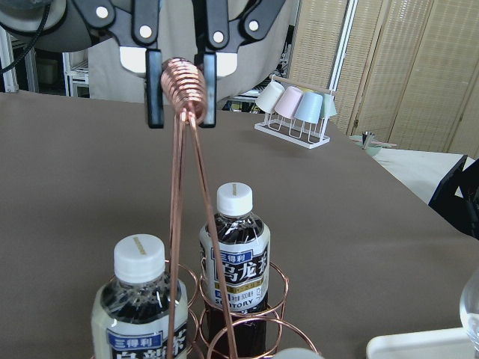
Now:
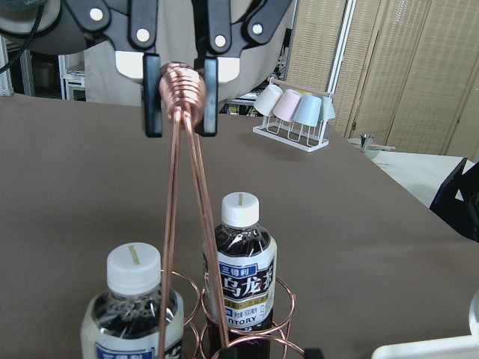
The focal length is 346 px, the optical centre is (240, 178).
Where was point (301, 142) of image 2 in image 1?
[302, 139]
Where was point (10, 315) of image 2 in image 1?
[17, 304]
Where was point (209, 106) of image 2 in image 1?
[208, 99]
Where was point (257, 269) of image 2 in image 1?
[253, 255]
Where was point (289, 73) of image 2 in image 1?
[291, 70]
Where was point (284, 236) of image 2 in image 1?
[283, 230]
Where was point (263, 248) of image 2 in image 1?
[257, 235]
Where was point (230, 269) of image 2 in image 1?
[227, 256]
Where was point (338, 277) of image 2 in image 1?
[336, 270]
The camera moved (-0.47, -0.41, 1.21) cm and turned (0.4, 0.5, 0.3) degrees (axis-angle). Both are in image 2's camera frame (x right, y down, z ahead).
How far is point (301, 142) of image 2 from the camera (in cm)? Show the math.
Match in image 1: (302, 139)
Lens distortion: small
Corrected for the turn = (302, 139) rotated by (-0.4, -0.5, -0.3) degrees = (299, 141)
Shift in x = 299 - 301 = -2 px, too small to triangulate
Depth by eye ≈ 111.1 cm
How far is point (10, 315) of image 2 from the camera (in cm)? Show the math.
Match in image 1: (17, 304)
Lens distortion: small
Corrected for the turn = (17, 304) rotated by (-0.4, -0.5, -0.3) degrees = (13, 309)
Shift in y = 309 - 315 = -6 px, too small to triangulate
Depth by eye ≈ 41.0 cm
